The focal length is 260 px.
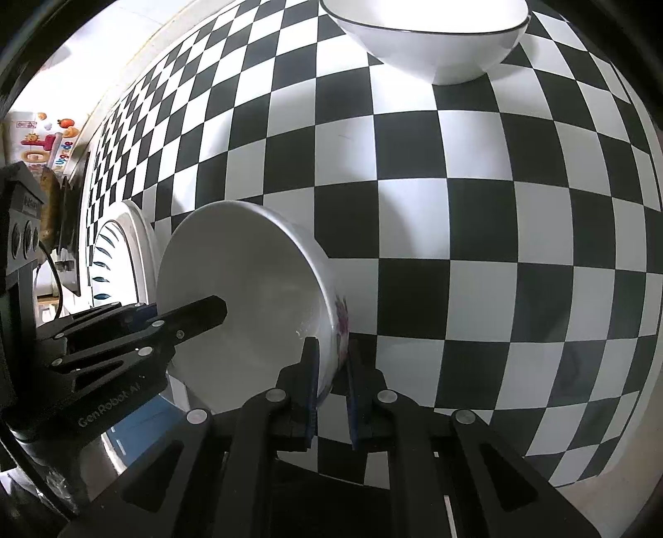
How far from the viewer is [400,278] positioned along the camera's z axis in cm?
13.3

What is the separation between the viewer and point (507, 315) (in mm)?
111

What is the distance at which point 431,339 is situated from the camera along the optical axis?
0.129 metres

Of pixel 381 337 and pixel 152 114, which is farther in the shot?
pixel 152 114

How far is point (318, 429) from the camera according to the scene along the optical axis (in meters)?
0.164

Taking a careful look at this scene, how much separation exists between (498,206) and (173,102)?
0.334 m

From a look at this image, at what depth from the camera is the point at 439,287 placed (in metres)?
0.125

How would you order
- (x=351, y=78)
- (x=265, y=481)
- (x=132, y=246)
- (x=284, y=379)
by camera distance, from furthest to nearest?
(x=132, y=246)
(x=351, y=78)
(x=284, y=379)
(x=265, y=481)

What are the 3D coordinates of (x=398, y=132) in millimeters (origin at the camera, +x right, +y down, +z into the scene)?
(38, -84, 123)

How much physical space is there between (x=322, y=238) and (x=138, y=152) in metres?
0.302

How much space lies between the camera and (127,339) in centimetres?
8.2

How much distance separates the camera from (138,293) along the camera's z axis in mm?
169

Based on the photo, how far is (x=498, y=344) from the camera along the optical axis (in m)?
0.114

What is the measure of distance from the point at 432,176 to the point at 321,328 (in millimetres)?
104

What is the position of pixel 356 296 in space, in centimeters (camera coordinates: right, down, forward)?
(1.5, 0.8, 14.3)

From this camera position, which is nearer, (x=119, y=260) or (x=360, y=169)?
(x=360, y=169)

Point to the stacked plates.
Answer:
[111, 265]

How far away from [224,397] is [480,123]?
223mm
